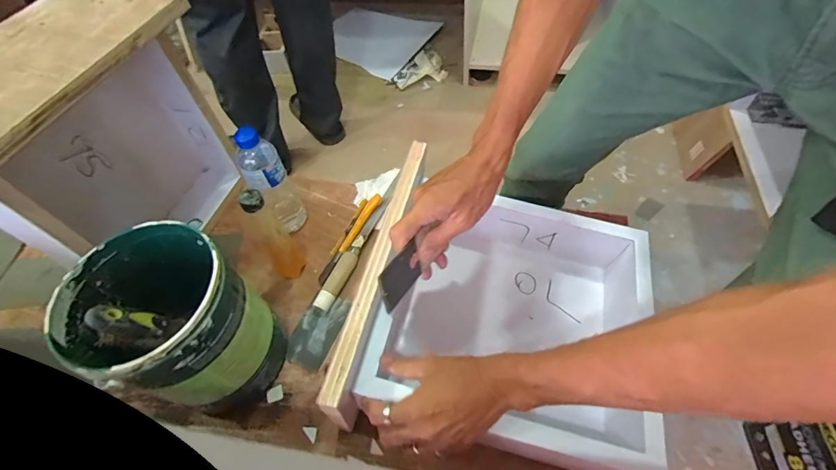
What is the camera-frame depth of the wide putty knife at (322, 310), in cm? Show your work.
Opposite edges: (355, 248), (295, 365)
Physical size across the view ≈ 20.6 cm
Size in the image = √((355 - 295)² + (365 - 248)²) = 131 px
Focal length ≈ 390 px
Distance = focal length × physical size / size in the image = 390 × 20.6 / 131 = 61.3 cm
